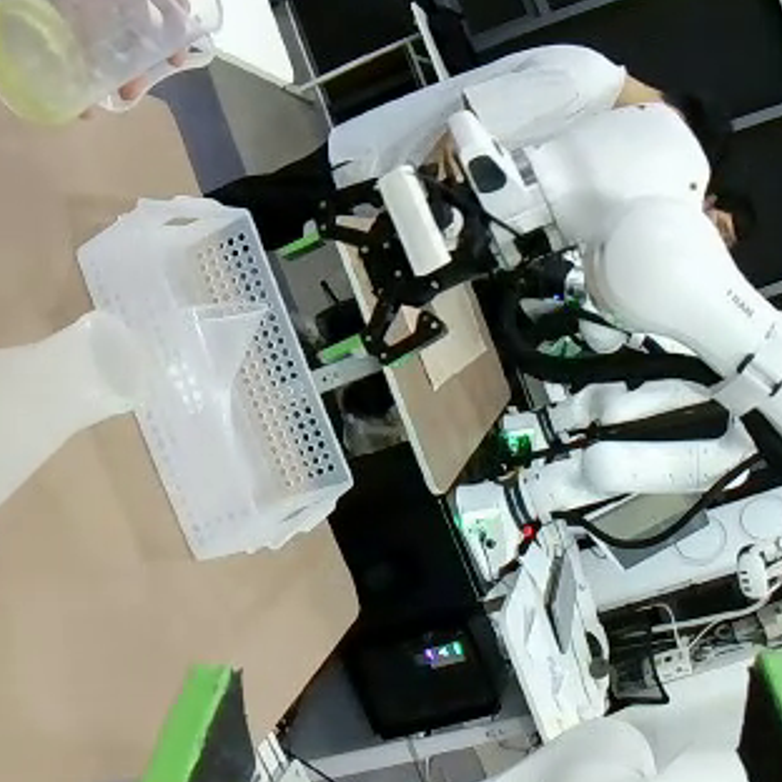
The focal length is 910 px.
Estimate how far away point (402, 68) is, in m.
4.478
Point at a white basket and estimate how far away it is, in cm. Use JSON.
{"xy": [234, 419], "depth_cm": 83.1}
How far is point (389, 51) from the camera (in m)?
4.205
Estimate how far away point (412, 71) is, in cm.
445.2
